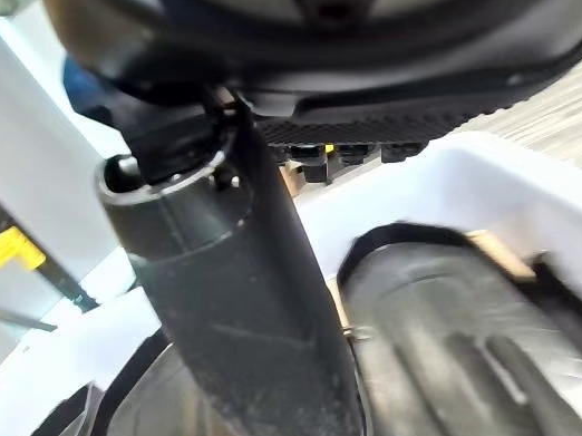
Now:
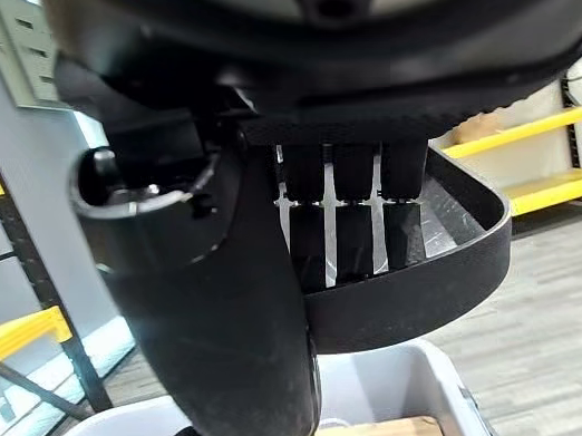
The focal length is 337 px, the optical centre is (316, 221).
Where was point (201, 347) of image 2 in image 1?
on the gripper
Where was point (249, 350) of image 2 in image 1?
on the gripper
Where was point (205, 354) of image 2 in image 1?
on the gripper
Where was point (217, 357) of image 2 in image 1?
on the gripper
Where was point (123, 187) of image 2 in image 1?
on the gripper
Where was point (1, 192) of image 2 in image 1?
out of view
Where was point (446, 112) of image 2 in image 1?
on the gripper
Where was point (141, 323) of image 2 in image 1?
on the gripper
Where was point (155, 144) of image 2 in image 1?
on the gripper
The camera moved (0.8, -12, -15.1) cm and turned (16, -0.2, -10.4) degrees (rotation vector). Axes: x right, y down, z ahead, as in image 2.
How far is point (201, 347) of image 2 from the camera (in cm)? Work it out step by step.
Same point in image 1: it moves with the camera, so can't triangulate
Estimated depth ≈ 7.1 cm
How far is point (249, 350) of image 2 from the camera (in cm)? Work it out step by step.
Same point in image 1: it moves with the camera, so can't triangulate
Estimated depth ≈ 7.3 cm
